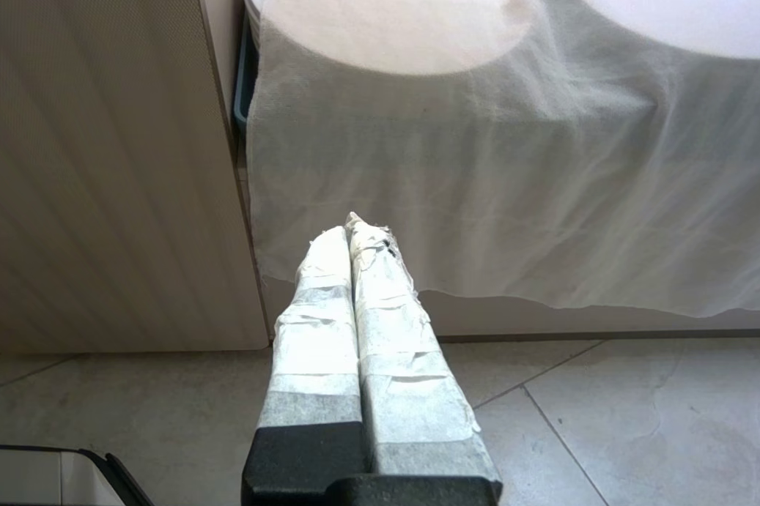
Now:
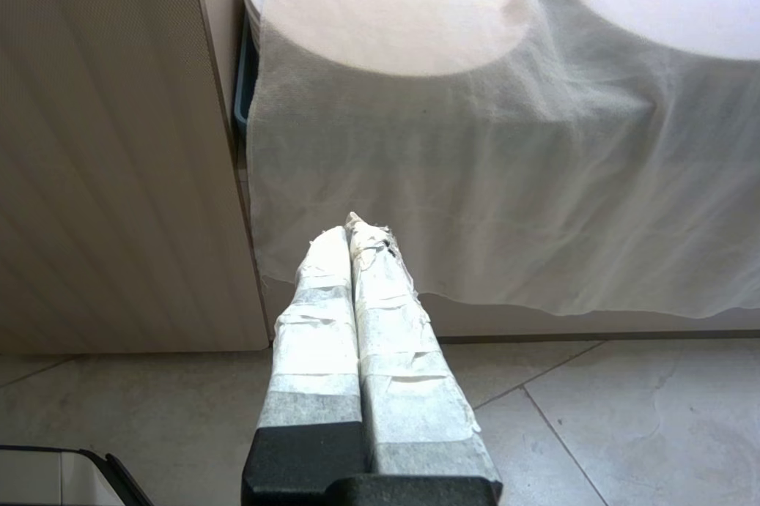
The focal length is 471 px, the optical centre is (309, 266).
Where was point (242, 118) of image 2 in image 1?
[242, 117]
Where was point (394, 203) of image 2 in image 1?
[394, 202]
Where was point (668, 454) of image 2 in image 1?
[668, 453]
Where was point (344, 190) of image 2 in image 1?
[344, 189]
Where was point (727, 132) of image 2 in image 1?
[728, 131]
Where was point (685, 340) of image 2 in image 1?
[686, 340]
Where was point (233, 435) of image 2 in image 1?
[233, 434]
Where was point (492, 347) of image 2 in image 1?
[493, 346]
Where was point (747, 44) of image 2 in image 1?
[749, 42]
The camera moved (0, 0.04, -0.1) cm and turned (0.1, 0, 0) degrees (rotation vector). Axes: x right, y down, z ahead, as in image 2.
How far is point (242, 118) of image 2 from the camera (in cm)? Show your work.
In image 1: (242, 117)
Lens distortion: small
Corrected for the turn = (242, 117) rotated by (-0.1, 0, 0) degrees = (242, 118)
Parallax in x = 242 − 242 = 0 px, too small to triangulate
Depth by eye ≈ 35.7 cm
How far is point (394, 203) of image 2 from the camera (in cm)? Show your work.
In image 1: (394, 202)
Lens distortion: small
Corrected for the turn = (394, 202) rotated by (-0.1, 0, 0) degrees = (394, 203)
Parallax in x = 394 − 394 = 0 px, too small to triangulate
Depth by eye ≈ 41.5 cm
